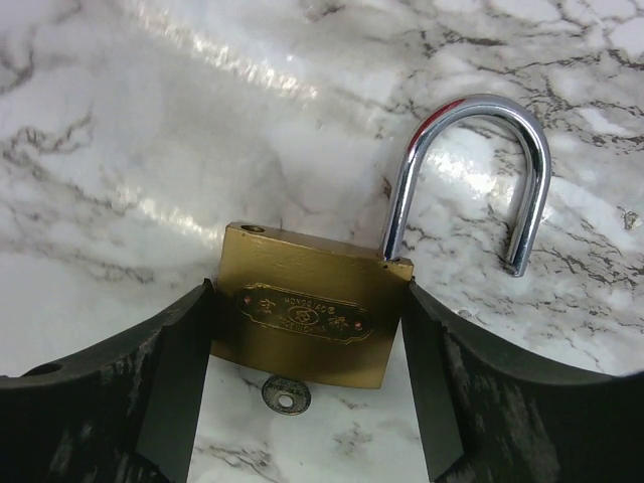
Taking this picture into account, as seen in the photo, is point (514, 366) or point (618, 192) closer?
point (514, 366)

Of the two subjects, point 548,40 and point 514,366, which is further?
point 548,40

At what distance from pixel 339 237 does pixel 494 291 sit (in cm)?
6.4

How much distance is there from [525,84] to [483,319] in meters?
0.088

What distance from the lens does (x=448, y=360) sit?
0.309 ft

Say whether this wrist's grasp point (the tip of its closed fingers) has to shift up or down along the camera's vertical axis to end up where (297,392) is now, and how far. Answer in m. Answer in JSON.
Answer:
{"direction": "down", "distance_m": 0.042}

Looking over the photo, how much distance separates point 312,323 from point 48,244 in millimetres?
105

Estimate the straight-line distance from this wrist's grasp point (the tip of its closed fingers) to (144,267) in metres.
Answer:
0.064

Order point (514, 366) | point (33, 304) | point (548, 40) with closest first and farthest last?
point (514, 366), point (548, 40), point (33, 304)

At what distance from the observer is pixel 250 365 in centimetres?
14.8

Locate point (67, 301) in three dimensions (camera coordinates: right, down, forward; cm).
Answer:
(-10.2, 2.3, 15.5)

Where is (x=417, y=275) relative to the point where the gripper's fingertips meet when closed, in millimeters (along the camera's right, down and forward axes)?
(42, -8, 3)

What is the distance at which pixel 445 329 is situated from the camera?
98 millimetres

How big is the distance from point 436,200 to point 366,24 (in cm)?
6.5

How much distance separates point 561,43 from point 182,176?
0.456 feet

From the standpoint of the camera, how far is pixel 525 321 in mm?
156

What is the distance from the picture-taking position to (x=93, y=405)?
2.75 inches

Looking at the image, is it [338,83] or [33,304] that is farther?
[33,304]

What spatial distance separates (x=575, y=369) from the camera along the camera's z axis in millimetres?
71

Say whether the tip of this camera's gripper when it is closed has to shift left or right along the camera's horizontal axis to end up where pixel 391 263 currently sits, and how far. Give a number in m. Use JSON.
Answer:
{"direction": "right", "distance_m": 0.029}

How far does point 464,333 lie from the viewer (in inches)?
3.77

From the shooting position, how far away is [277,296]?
139 millimetres

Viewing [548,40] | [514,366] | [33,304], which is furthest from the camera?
[33,304]

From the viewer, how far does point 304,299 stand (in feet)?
0.454

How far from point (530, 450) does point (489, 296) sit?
10.0 cm

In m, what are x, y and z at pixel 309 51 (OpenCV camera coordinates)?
(-0.005, -0.065, 0.133)

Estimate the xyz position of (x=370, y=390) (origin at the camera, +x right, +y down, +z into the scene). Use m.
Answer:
(0.019, 0.061, 0.164)
